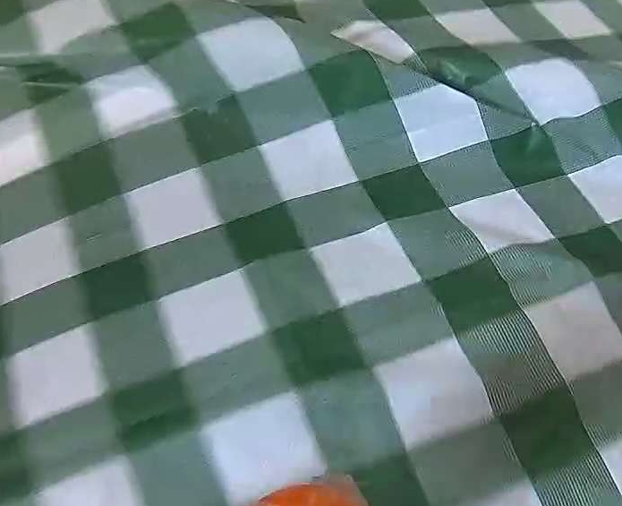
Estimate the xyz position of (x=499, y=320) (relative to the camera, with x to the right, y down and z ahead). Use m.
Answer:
(0.068, 0.023, 0.232)

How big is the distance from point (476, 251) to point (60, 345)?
0.160 m

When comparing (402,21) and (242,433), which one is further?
(402,21)

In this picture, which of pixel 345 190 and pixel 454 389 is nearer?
pixel 454 389

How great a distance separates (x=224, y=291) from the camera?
0.243 metres

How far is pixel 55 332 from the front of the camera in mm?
236

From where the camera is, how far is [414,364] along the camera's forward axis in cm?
22.2

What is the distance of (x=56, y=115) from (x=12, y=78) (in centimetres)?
2.9

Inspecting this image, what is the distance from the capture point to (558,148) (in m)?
0.277

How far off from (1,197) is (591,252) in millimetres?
248

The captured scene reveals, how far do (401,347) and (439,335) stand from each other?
0.015m

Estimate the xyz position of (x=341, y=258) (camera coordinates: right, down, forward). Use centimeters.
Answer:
(1.1, 0.2, 25.2)

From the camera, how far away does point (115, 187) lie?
0.905 feet

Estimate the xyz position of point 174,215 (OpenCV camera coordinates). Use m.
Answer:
(-0.055, -0.016, 0.268)

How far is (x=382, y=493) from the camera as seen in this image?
19.5 cm

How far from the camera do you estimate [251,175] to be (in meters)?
0.280

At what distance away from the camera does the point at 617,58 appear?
29.4 cm

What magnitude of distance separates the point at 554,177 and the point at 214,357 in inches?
6.39

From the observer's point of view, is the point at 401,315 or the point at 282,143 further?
the point at 282,143

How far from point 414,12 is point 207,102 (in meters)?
0.110

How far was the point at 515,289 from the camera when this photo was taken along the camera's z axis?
0.785 ft

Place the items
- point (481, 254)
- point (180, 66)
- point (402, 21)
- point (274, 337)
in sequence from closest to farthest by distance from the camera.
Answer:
point (274, 337), point (481, 254), point (180, 66), point (402, 21)

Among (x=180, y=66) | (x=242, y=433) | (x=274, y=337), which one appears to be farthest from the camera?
(x=180, y=66)
